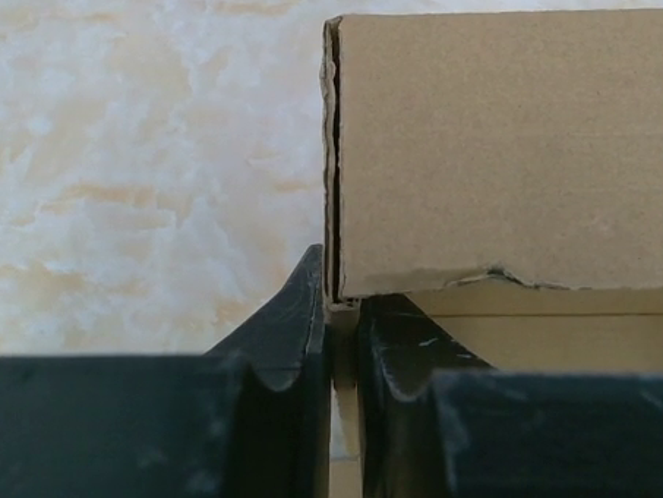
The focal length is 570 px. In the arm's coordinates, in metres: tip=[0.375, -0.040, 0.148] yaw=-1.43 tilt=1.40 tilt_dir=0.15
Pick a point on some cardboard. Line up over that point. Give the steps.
Cardboard: at (549, 148)
Spot straight below the gripper: (344, 259)
Gap right in the picture ≈ 0.036 m
Gap up in the picture ≈ -0.007 m, after correcting for the viewing angle (in raw pixels, the point is above the landing spot)
Picture right, in the arm's axes = (cos(yaw), sin(yaw)) = (cos(-1.43), sin(-1.43)) = (0.140, -0.990)
Picture up, in the arm's axes = (-sin(yaw), cos(yaw)) = (0.990, 0.140)
Move = gap right * picture right + gap up * picture up = 0.036 * (0.140, -0.990) + (-0.007) * (0.990, 0.140) = (-0.002, -0.037) m
Goal = tip + move = (0.375, -0.040) + (-0.002, -0.037) = (0.373, -0.077) m
Length of the move = sqrt((-0.002)^2 + (-0.037)^2) = 0.037 m
Lined up to begin with (within 0.02 m)? 0.037 >= 0.02, so no
